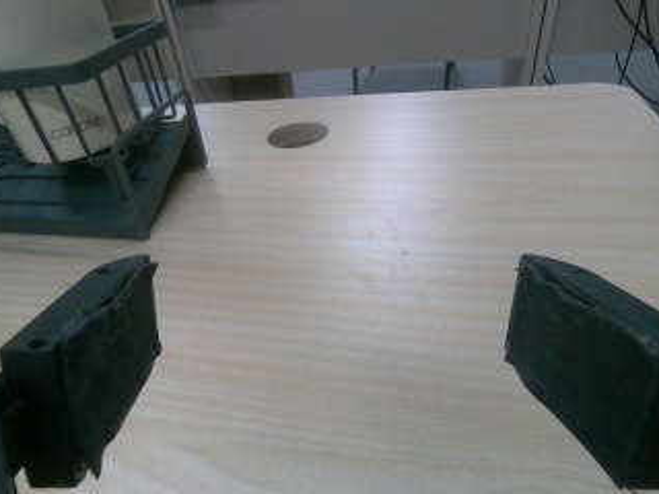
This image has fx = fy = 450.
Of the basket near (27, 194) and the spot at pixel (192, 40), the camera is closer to the basket near (27, 194).
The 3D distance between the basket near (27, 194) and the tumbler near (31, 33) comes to 11.6 cm.
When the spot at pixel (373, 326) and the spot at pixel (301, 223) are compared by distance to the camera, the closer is the spot at pixel (373, 326).
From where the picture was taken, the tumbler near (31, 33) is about 21.2 cm away.
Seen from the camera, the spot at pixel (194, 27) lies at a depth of 152.3 cm.
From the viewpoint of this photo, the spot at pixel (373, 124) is 37.2 cm away.
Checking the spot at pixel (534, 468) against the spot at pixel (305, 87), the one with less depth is the spot at pixel (534, 468).
